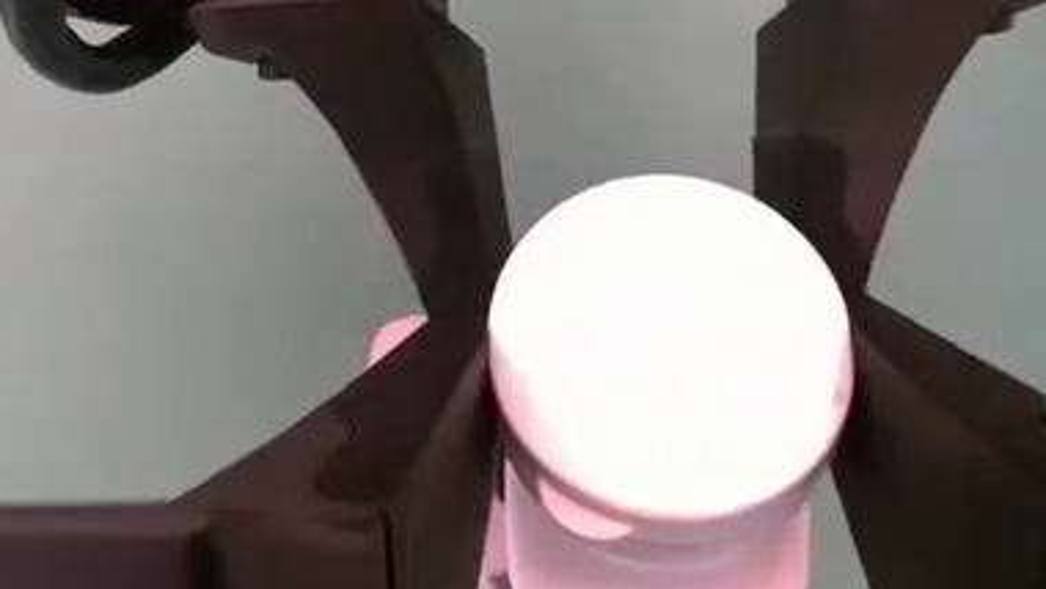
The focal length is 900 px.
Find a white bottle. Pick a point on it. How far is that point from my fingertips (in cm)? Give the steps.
Where the fingertips would meet: at (651, 320), depth ≈ 10.9 cm
White bottle: at (667, 315), depth ≈ 9.5 cm
Ahead = object depth - fingertip depth = 9.5 - 10.9 = -1.4 cm
Right of the fingertips ≈ 0.0 cm
Down from the fingertips ≈ -0.3 cm
Total distance = √(ahead² + right² + down²) = √((-1.4)² + 0.0² + (-0.3)²) = 1.4 cm
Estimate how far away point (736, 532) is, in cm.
8.7
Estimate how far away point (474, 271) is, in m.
0.123
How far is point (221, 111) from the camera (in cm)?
21.9
